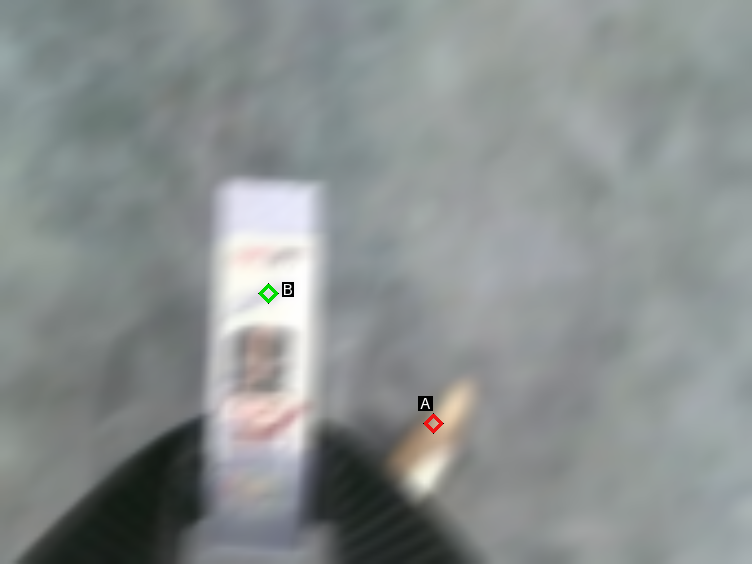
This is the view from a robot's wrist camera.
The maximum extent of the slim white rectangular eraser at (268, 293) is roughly 6.8cm.
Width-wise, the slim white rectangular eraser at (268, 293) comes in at 1.9cm.
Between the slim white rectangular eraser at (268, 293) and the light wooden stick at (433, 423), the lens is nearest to the slim white rectangular eraser.
